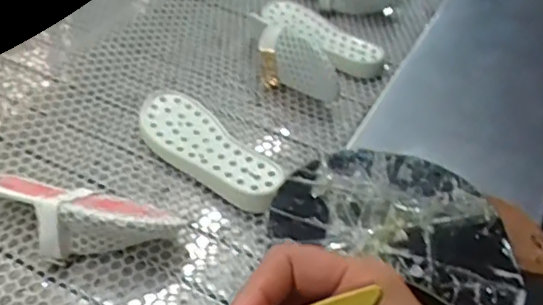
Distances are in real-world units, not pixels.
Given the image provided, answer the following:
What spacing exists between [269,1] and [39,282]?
672 mm

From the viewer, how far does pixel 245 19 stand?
1.007 metres

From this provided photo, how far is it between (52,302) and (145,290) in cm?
9.1

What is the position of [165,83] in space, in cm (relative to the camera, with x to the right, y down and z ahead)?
(-15.7, -10.2, 85.9)

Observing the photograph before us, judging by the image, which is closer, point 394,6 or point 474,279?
point 474,279

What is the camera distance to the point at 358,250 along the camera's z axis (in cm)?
53.6

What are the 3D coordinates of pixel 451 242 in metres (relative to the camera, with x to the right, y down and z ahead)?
(0.169, 0.085, 0.546)

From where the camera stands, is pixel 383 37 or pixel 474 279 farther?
pixel 383 37

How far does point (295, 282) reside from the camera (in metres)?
0.248

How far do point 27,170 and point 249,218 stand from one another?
0.912ft

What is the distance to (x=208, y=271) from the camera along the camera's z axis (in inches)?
24.41

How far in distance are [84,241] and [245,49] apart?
45.1 centimetres

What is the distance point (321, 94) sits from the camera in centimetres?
84.1

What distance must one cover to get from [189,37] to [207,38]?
0.029 metres

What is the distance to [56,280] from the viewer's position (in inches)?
23.49

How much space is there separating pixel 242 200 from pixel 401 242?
0.209 metres

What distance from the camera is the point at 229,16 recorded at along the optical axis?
3.341 ft

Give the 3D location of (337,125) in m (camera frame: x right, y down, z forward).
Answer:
(0.093, -0.038, 0.818)

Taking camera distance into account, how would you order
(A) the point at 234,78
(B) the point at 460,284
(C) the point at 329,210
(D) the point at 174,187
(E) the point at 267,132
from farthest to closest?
(A) the point at 234,78
(E) the point at 267,132
(D) the point at 174,187
(C) the point at 329,210
(B) the point at 460,284

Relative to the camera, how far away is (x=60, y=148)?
73.9 centimetres

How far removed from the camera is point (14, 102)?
0.801 metres

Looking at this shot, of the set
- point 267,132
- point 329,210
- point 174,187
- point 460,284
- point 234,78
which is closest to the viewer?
point 460,284

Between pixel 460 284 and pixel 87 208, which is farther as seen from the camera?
pixel 87 208
